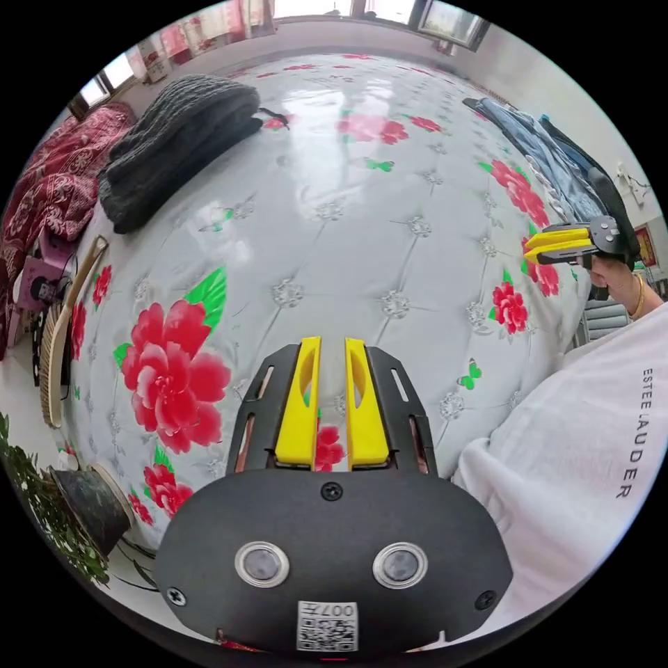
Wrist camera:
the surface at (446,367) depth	212 millimetres
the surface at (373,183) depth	229 millimetres
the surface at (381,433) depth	68 millimetres
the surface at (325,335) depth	211 millimetres
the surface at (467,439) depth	200 millimetres
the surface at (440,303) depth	219 millimetres
